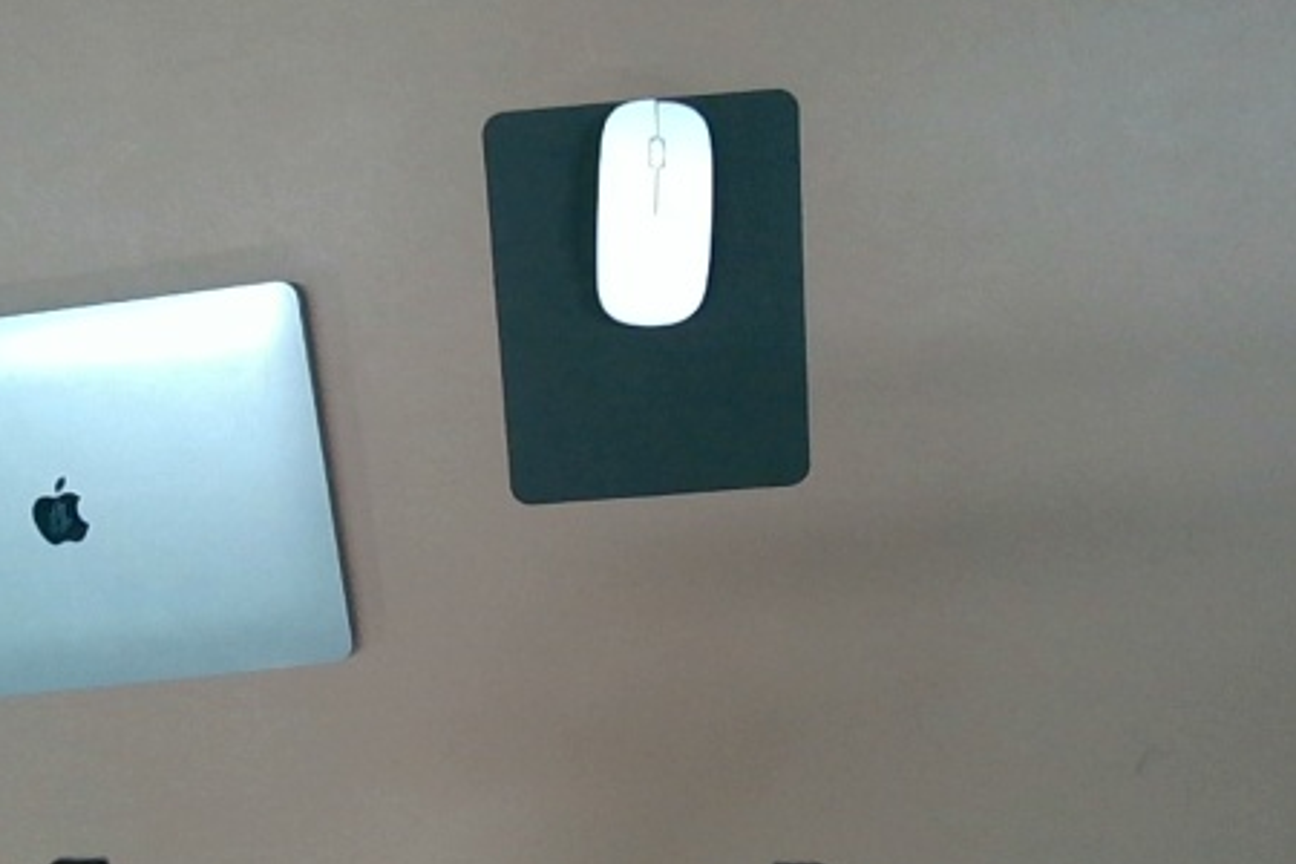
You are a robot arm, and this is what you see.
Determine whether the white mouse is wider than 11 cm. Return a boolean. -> false
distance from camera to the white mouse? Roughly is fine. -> approximately 56 cm
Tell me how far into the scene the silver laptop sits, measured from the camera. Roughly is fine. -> approximately 62 cm
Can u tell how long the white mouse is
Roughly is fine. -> approximately 11 cm
